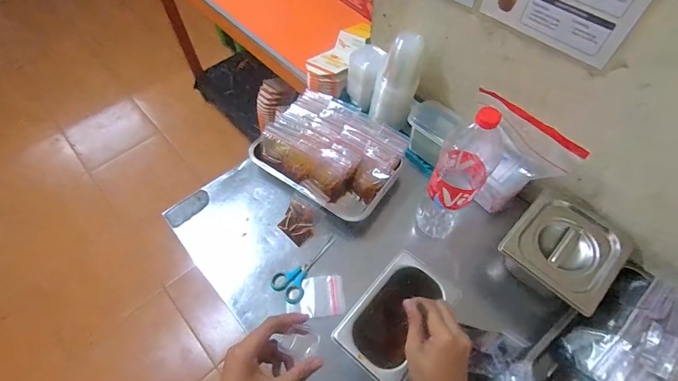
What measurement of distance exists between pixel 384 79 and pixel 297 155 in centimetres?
25.2

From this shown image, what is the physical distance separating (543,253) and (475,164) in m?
0.197

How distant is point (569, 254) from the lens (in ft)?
1.976

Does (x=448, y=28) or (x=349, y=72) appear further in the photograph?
(x=349, y=72)

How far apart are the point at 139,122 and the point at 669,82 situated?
2.309 metres

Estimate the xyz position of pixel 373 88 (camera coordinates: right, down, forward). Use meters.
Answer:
(0.081, -0.240, 0.825)

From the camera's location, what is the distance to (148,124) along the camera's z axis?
211.3cm

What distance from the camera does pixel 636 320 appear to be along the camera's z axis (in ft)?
1.866

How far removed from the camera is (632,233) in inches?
24.17

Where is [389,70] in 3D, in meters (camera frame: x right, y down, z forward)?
(0.106, -0.253, 0.739)

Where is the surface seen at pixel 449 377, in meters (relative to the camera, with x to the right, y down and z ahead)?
(0.122, 0.207, 0.389)

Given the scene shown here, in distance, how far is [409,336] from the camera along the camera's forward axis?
433 millimetres

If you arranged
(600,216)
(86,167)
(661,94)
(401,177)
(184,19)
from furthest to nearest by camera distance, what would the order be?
(86,167), (184,19), (401,177), (600,216), (661,94)

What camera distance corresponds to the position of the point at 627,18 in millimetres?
448

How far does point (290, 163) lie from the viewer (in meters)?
0.763

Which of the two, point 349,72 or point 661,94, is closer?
point 661,94

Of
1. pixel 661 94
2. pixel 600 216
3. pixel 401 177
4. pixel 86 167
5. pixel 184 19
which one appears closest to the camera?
pixel 661 94

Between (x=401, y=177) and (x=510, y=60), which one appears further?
(x=401, y=177)

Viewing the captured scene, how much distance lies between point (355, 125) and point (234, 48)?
1.390 m

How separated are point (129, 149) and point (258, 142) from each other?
167.9 centimetres

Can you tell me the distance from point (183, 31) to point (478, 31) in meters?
1.564

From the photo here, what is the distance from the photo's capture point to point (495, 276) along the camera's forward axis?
73.0 cm

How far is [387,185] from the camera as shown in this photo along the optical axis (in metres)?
0.719
